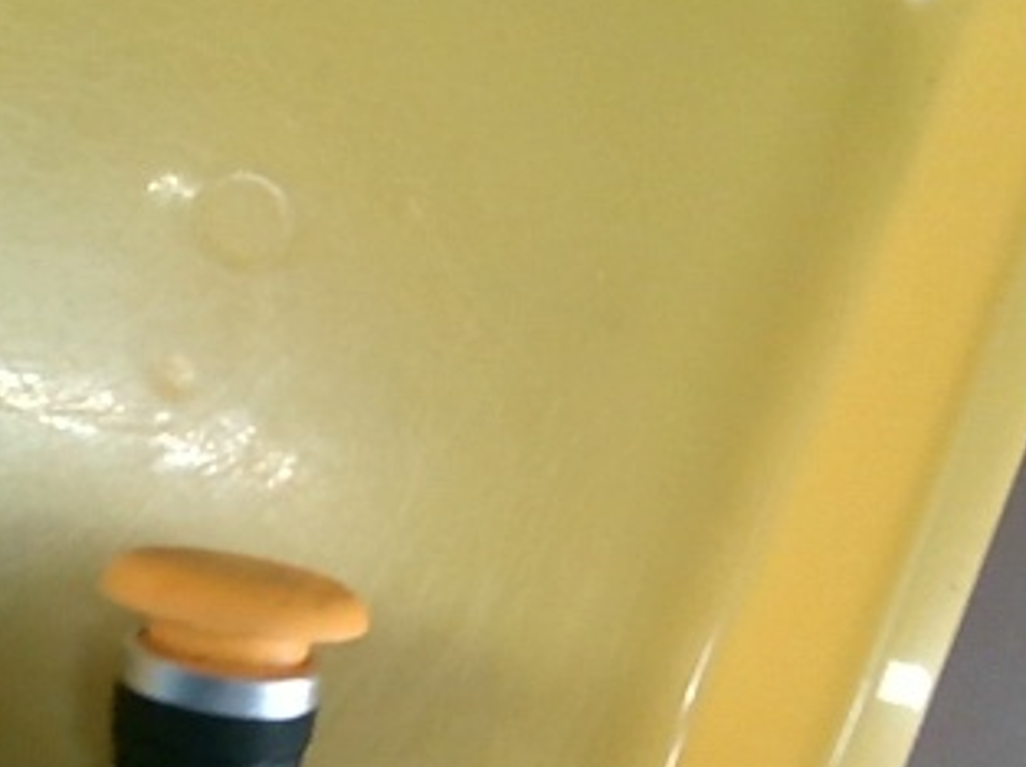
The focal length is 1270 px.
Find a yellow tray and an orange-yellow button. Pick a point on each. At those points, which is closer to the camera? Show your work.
Yellow tray: at (513, 172), depth ≈ 22.2 cm
Orange-yellow button: at (224, 614), depth ≈ 17.6 cm
Compare the depths: 17.6 < 22.2
Answer: orange-yellow button
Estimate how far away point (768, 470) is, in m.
0.233
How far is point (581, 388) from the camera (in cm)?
22.5
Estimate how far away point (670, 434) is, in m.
0.229
